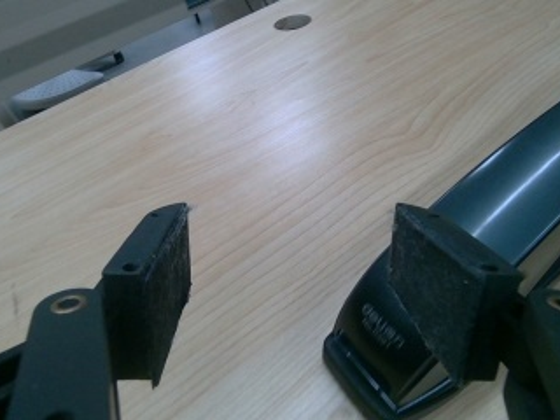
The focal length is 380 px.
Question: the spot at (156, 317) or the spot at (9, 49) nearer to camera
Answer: The spot at (156, 317)

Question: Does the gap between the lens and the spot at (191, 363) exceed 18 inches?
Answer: No

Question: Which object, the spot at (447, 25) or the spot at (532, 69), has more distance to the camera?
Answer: The spot at (447, 25)

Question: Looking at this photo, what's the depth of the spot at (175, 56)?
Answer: 18.9 inches

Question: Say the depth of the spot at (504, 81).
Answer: 13.2 inches

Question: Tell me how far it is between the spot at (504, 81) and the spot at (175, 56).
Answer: 14.4 inches

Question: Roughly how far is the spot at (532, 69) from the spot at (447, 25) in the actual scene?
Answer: 4.7 inches

